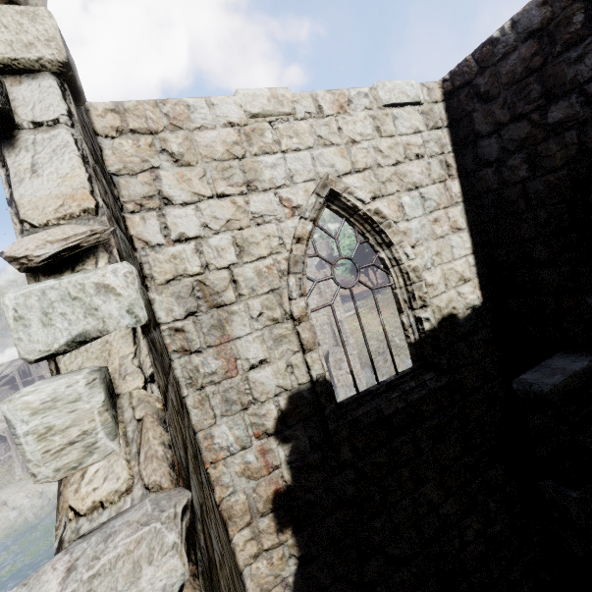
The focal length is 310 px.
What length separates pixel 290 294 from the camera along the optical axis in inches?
153

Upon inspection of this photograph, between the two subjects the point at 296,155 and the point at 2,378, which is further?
the point at 2,378

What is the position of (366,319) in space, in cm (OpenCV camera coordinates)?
(766, 253, 3396)

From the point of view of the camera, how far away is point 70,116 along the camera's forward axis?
189cm

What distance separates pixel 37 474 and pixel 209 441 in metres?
2.47

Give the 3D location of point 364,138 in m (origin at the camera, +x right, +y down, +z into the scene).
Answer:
(0.99, -2.27, 4.54)

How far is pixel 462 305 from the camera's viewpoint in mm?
5022

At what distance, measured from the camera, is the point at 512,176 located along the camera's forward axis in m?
4.56

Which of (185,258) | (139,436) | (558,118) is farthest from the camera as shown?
(558,118)

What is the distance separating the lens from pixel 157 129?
354 cm

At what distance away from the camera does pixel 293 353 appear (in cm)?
394

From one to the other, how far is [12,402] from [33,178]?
123 cm

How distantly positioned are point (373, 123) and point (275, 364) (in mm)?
3736

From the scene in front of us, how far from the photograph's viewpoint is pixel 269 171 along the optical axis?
398 cm

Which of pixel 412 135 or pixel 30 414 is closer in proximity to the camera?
pixel 30 414

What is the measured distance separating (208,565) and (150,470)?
502 millimetres

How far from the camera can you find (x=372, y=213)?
4.48 metres

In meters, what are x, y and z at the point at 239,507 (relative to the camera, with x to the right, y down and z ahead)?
(-0.65, 2.41, 3.59)

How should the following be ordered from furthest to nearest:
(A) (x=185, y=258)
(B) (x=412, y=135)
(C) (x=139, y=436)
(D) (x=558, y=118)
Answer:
(B) (x=412, y=135)
(D) (x=558, y=118)
(A) (x=185, y=258)
(C) (x=139, y=436)

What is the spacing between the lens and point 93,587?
34.0 inches

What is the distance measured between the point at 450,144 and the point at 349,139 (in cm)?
191

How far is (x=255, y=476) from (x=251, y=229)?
9.64ft

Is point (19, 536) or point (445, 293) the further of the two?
point (19, 536)
